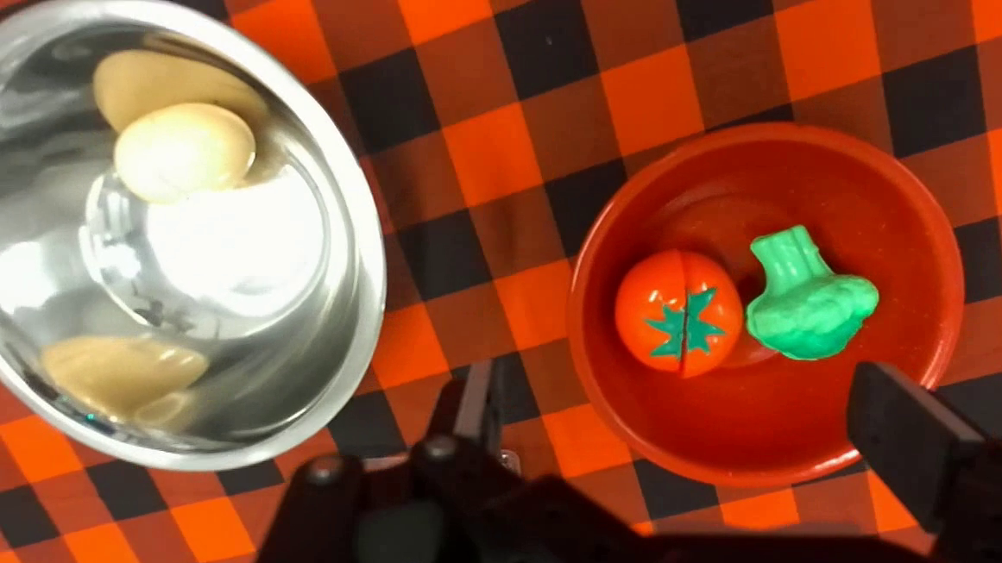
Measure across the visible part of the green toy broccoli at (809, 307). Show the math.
Actual size: about 4.9 cm
Edges: (763, 269), (850, 341)
Size in pixels = sqrt((850 - 763)^2 + (341 - 269)^2) = 113 px
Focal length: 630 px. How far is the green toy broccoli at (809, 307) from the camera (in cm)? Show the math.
Distance from the camera = focal length * actual size / size in pixels = 630 * 4.9 / 113 = 27.3 cm
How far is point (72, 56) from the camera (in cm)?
25.8
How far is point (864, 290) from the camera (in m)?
0.28
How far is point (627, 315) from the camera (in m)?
0.29
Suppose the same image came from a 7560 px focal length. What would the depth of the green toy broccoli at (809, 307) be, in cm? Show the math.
Distance from the camera = focal length * actual size / size in pixels = 7560 * 4.9 / 113 = 327.8 cm
